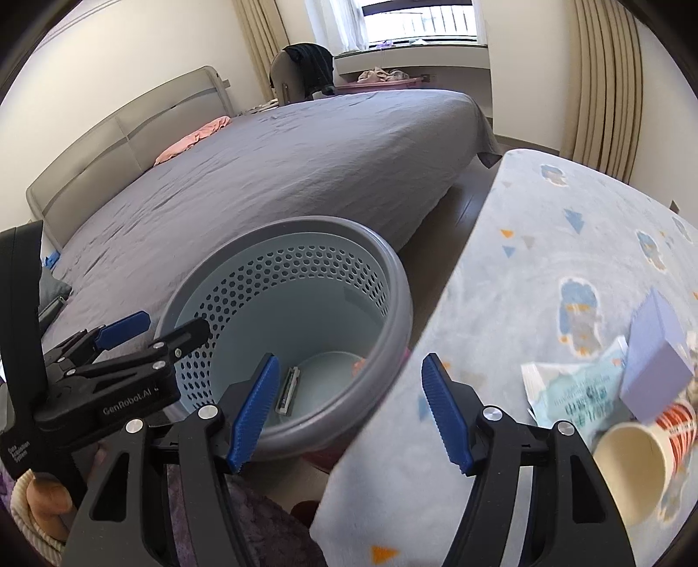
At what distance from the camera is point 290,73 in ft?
4.43

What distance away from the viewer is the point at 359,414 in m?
0.16

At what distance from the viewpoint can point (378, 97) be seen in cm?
79.0

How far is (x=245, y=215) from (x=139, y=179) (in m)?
1.77

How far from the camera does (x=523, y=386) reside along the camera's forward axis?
15.1 centimetres

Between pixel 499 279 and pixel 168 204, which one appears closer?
pixel 499 279

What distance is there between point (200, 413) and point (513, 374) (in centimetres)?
18.6

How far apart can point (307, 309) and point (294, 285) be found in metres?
0.05

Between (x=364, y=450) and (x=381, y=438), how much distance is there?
0.01m

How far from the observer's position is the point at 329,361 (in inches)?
18.28

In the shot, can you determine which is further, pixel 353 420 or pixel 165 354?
pixel 353 420

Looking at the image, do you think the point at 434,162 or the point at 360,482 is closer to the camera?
the point at 360,482

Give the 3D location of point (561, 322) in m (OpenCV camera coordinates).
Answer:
(0.174, 0.021, 0.172)

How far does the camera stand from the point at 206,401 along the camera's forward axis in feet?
0.82

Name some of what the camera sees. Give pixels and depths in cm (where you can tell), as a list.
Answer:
- pale patterned cloth [545, 244]: 22.8 cm
- wipes packet [572, 393]: 10.7 cm
- purple box [655, 367]
- paper cup [633, 458]

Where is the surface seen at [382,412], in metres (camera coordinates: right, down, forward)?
(0.021, 0.075, 0.164)

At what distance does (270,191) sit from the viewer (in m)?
0.38

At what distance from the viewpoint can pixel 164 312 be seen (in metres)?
0.25
